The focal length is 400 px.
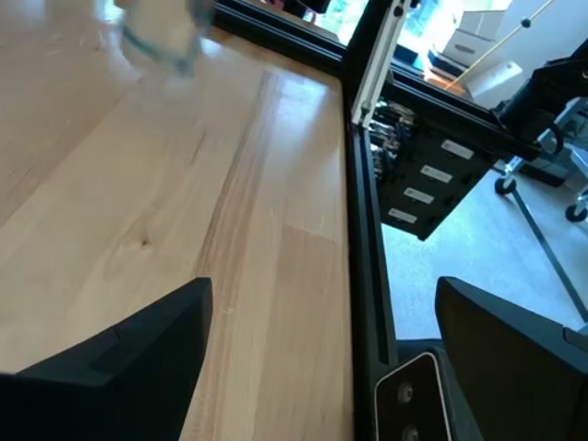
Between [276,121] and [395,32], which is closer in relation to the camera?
[276,121]

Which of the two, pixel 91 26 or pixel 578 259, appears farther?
pixel 578 259

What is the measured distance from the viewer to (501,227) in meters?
2.164

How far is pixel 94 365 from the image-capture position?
0.059m

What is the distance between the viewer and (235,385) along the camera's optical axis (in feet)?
0.588

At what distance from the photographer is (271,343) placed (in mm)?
201

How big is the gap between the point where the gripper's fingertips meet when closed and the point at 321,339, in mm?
115

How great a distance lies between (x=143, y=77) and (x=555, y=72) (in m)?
0.473

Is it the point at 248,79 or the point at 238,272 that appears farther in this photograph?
the point at 248,79

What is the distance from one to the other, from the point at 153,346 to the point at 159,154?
221 mm

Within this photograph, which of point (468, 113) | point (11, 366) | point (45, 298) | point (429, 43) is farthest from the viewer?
point (429, 43)

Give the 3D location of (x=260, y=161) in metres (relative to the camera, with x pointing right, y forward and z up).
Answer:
(-0.027, 0.310, 0.046)

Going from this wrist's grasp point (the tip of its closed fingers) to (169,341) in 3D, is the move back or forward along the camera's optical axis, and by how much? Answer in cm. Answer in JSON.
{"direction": "back", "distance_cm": 3.3}

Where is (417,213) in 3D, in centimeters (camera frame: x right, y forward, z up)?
(18.3, 59.7, 1.0)

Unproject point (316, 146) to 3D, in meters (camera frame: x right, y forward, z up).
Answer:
(0.020, 0.361, 0.067)

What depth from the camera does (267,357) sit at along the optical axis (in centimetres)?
19.6

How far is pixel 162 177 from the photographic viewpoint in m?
0.255

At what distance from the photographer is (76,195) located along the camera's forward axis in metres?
0.218

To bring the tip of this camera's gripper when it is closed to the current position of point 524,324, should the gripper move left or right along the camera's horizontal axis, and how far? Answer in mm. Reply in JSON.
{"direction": "right", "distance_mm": 37}

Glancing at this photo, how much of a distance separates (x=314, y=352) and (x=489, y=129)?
439 mm

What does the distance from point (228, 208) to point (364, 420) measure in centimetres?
14.6

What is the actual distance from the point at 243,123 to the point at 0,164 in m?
0.182

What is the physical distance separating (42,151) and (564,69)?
0.552 metres

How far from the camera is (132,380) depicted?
63 millimetres

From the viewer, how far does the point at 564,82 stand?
1.595ft

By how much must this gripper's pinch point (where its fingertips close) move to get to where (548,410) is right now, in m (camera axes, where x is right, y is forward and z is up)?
(0.035, -0.043, -0.011)

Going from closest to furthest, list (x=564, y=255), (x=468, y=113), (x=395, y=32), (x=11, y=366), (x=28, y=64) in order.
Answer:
(x=11, y=366) < (x=28, y=64) < (x=395, y=32) < (x=468, y=113) < (x=564, y=255)
